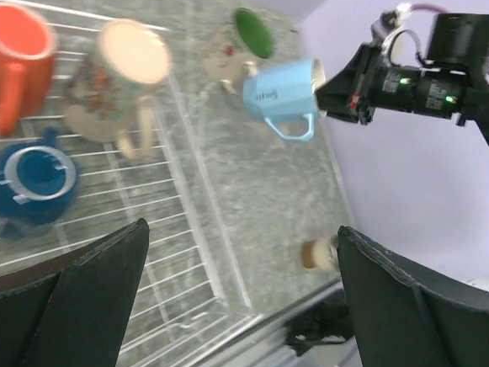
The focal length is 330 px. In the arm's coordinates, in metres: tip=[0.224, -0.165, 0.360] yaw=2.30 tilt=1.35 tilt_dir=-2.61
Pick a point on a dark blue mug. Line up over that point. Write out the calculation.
Dark blue mug: at (33, 178)
Going straight down, the gripper lands at: (58, 287)
Offset right in the picture ≈ -0.068 m
Offset up in the picture ≈ 0.069 m
Picture right, in the arm's axes = (cos(yaw), sin(yaw)) = (cos(2.30), sin(2.30)) = (-0.666, 0.746)
Picture up, in the arm's axes = (-sin(yaw), cos(yaw)) = (-0.746, -0.666)
Move = offset right · picture right + offset up · picture up = -0.068 · (-0.666, 0.746) + 0.069 · (-0.746, -0.666) = (-0.006, -0.097) m
New position = tip + move = (0.224, -0.165) + (-0.006, -0.097) = (0.218, -0.262) m
Distance to move = √((-0.006)² + (-0.097)²) = 0.097 m
Already lined up (within 0.02 m)? 0.097 ≥ 0.02, so no
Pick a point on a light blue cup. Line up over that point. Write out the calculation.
Light blue cup: at (278, 94)
Going straight down, the gripper lands at: (58, 287)
Offset right in the picture ≈ 0.172 m
Offset up in the picture ≈ 0.257 m
Picture right, in the arm's axes = (cos(yaw), sin(yaw)) = (cos(2.30), sin(2.30)) = (-0.666, 0.746)
Picture up, in the arm's axes = (-sin(yaw), cos(yaw)) = (-0.746, -0.666)
Move = offset right · picture right + offset up · picture up = 0.172 · (-0.666, 0.746) + 0.257 · (-0.746, -0.666) = (-0.306, -0.043) m
New position = tip + move = (0.224, -0.165) + (-0.306, -0.043) = (-0.082, -0.208) m
Distance to move = √((-0.306)² + (-0.043)²) = 0.309 m
Already lined up (within 0.02 m)? 0.309 ≥ 0.02, so no
